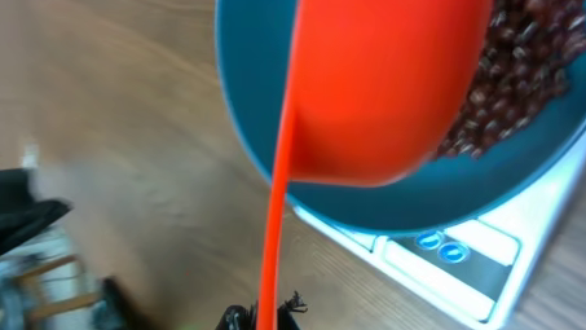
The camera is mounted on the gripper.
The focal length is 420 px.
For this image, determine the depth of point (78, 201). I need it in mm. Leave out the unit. 684
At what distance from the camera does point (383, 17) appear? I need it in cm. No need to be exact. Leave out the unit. 9
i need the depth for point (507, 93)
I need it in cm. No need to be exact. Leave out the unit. 17
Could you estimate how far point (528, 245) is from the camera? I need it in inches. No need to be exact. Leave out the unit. 8
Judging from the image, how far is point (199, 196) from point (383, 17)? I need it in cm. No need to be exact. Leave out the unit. 36
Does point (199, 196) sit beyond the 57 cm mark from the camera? no
